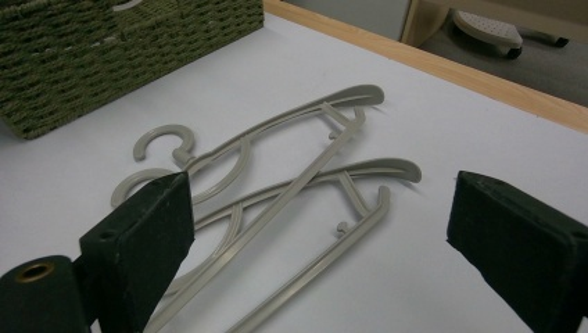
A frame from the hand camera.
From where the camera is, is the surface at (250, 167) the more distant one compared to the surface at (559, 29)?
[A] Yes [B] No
[B] No
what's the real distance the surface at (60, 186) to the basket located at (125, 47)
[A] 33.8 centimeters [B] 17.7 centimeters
[B] 17.7 centimeters
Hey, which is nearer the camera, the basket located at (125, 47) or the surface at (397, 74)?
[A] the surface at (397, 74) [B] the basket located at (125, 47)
[B] the basket located at (125, 47)
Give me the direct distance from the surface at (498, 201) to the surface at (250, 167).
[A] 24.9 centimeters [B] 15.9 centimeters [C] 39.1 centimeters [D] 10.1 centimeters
[A] 24.9 centimeters
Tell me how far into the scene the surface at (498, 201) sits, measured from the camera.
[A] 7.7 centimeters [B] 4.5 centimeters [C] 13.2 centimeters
[A] 7.7 centimeters
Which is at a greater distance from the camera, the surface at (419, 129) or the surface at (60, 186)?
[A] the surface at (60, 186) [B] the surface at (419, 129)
[B] the surface at (419, 129)
